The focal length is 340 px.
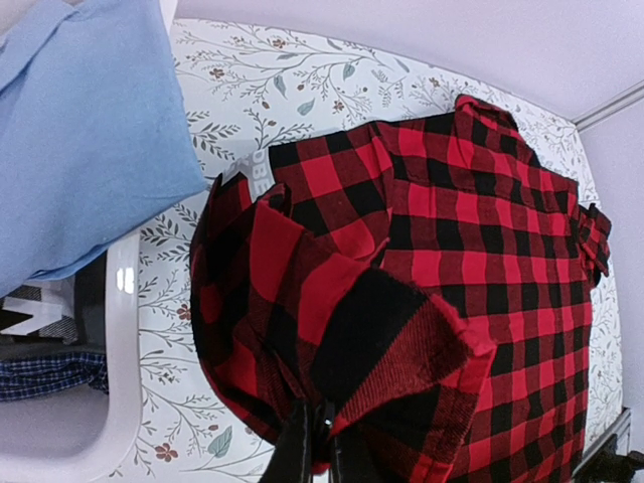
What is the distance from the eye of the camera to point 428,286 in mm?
362

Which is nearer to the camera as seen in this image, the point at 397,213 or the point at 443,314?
the point at 443,314

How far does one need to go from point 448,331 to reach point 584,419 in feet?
2.125

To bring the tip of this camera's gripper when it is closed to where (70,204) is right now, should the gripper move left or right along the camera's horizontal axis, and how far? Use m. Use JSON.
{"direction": "left", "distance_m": 0.094}

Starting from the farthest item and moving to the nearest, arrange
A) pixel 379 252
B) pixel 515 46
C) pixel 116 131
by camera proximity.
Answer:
1. pixel 515 46
2. pixel 379 252
3. pixel 116 131

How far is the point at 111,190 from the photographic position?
0.106m

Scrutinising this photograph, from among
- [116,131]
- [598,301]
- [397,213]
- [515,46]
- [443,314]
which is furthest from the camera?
[598,301]

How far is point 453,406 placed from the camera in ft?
0.257

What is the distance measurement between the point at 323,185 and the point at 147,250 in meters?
0.180

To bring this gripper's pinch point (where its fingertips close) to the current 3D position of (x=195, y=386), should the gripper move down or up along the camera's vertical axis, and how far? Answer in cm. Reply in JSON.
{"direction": "down", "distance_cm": 7.4}

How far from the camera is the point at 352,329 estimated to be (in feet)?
0.309

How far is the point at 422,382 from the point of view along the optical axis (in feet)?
0.262

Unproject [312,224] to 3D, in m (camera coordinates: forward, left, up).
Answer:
(0.329, 0.006, 0.012)

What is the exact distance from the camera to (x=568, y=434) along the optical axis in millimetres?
403

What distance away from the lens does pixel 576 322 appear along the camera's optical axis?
46.0 centimetres

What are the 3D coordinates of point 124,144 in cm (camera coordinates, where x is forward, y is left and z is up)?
(10.7, 7.0, 3.3)

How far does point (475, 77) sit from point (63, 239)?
623 mm

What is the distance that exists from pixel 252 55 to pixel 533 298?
0.495 meters

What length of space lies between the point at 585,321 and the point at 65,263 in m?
0.690

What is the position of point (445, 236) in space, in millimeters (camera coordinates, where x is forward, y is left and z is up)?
(385, -148, 0)

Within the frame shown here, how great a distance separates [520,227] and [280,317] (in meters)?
0.449

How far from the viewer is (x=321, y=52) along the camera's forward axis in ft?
1.282

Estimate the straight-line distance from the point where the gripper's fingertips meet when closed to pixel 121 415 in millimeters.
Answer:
74

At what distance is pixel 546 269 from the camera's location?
0.454 meters

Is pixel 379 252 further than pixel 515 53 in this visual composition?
No

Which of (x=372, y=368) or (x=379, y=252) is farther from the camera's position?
(x=379, y=252)

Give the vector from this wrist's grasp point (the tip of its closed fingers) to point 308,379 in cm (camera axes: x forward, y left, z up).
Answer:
(0.9, 0.4, 0.6)
